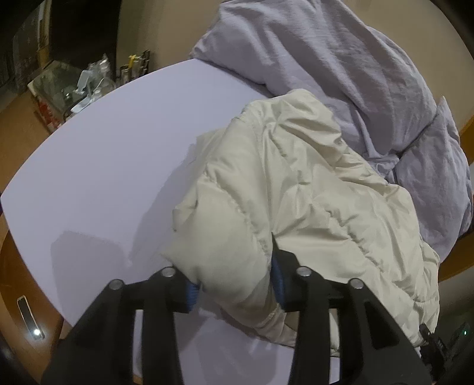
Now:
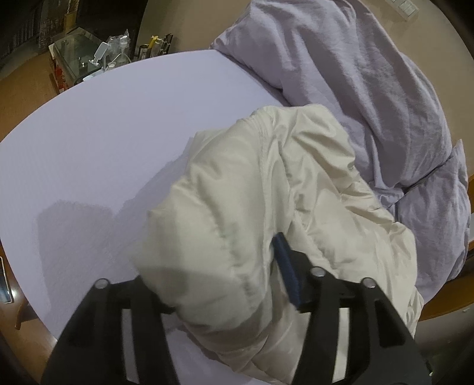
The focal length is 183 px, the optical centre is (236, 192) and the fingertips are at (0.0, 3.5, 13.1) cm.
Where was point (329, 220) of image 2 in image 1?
[327, 189]
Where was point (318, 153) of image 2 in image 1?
[305, 135]
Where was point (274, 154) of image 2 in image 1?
[267, 141]
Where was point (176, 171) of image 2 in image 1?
[185, 175]
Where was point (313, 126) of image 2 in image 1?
[296, 111]
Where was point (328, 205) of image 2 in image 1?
[323, 177]
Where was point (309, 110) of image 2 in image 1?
[290, 97]
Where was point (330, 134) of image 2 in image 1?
[313, 117]
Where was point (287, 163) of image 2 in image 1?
[280, 146]
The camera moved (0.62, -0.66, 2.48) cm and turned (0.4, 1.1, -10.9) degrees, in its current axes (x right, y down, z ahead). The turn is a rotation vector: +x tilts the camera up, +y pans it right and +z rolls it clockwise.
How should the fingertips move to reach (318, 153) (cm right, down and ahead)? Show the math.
In image 1: (305, 135)
Lens distortion: small
Without the rotation = (305, 135) rotated by (-0.4, -1.1, 10.9) degrees = (310, 150)
Shift in x = 310 − 318 = -8 px, too small to triangulate
Estimated depth ≈ 18.9 cm
Right of the camera ≈ 9.3 cm
Down from the camera ≈ -4.4 cm
From the fingertips = (right, down, depth) − fingertips = (9.3, -4.4, 18.9) − (0.0, 3.5, 13.1) = (9.3, -7.9, 5.8) cm
Would closing now pinch that exact spot? no
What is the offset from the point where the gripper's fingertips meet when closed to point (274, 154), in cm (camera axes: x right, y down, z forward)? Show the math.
In image 1: (267, 141)
Lens distortion: small
Without the rotation = (267, 141) rotated by (-0.4, -1.1, 10.9) degrees = (272, 149)
Shift in y = 149 − 154 = -5 px, too small to triangulate
Estimated depth ≈ 15.5 cm
Right of the camera ≈ 3.4 cm
Down from the camera ≈ -3.4 cm
From the fingertips = (right, down, depth) − fingertips = (3.4, -3.4, 15.5) − (0.0, 3.5, 13.1) = (3.4, -6.9, 2.4) cm
Would closing now pinch that exact spot? no
